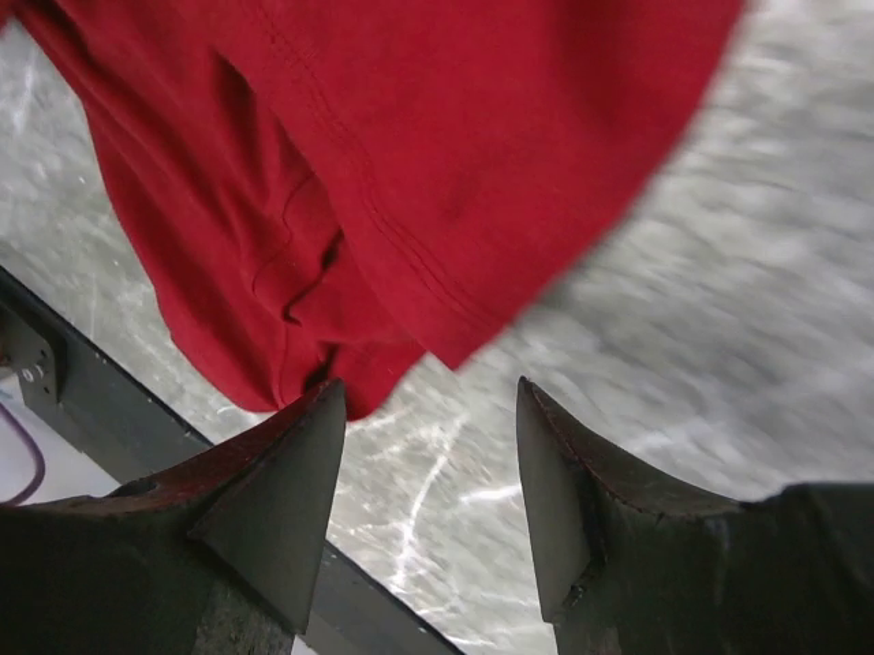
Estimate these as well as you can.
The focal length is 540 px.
1. If we only count the gripper's forward direction, how far is the red cloth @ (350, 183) from the fingertips (centimeters)?
5.8 cm.
2. Is the red cloth to the gripper's left or to its right?
Left.
